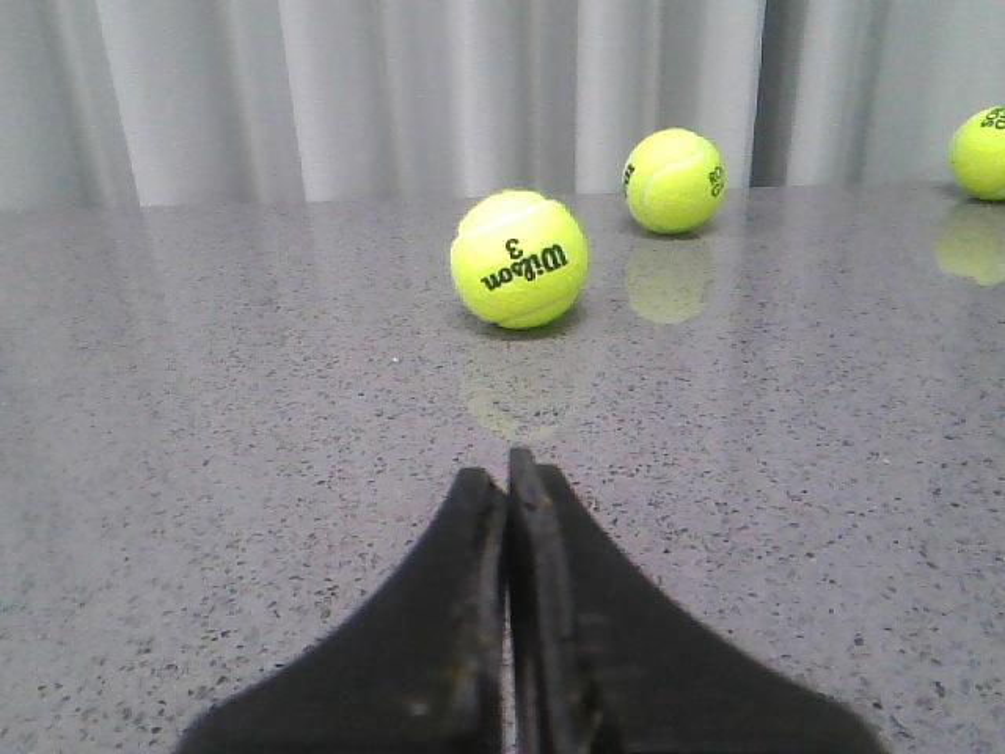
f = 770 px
How much jaw opening does the ball @ (518, 250) require in cm? Number only.
Answer: 6
How far does the camera sit from the ball @ (518, 250) in cm? Number only.
Answer: 35
